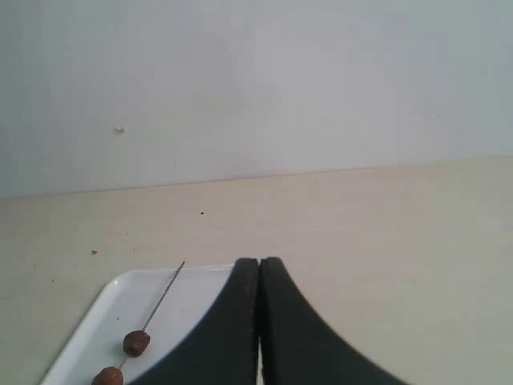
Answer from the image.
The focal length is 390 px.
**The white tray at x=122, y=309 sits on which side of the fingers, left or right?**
Left, that's it.

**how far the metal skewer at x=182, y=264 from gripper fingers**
I'd put it at 439 millimeters.

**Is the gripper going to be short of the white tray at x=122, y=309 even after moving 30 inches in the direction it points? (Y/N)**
N

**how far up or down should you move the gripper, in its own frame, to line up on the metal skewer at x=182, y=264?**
You'd move 226 millimeters down.

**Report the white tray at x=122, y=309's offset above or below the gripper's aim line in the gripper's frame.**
Shift 245 millimeters down.

